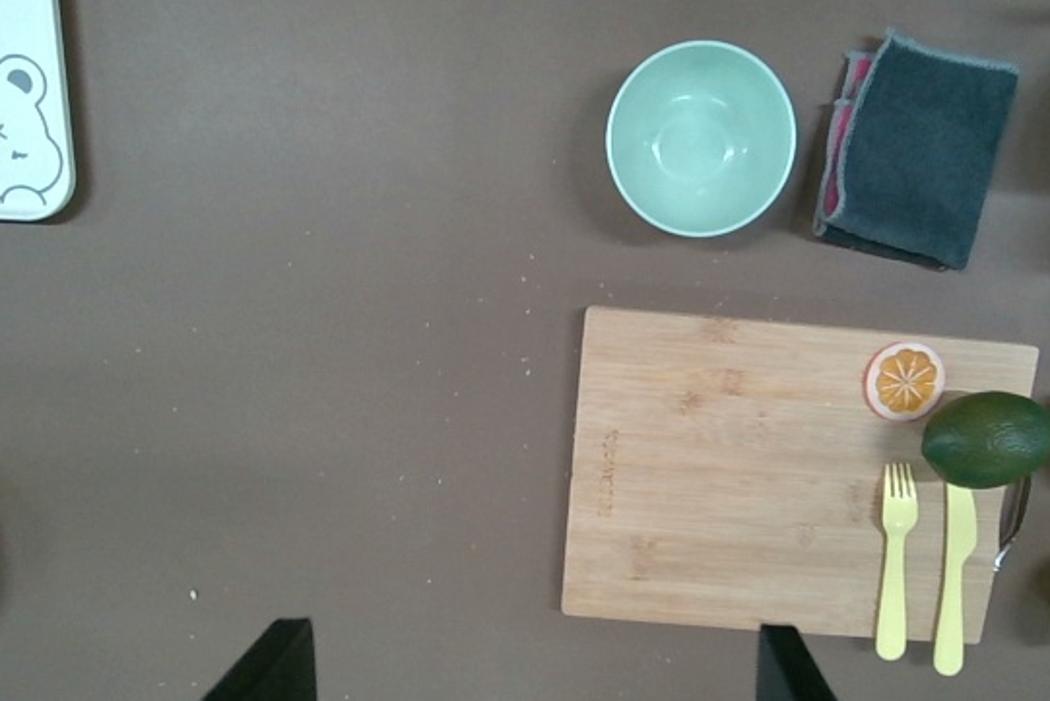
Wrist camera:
(1) Measuring sideways from the cutting board located at column 732, row 447, which edge of the frame, left or right, could a ruler reach in the shortest distance?
Solution: Right
(2) If the blue bowl located at column 701, row 117 were knocked straight sideways toward the farther of the photo's left and right edges, which edge would it head for, left or right?
Solution: Left
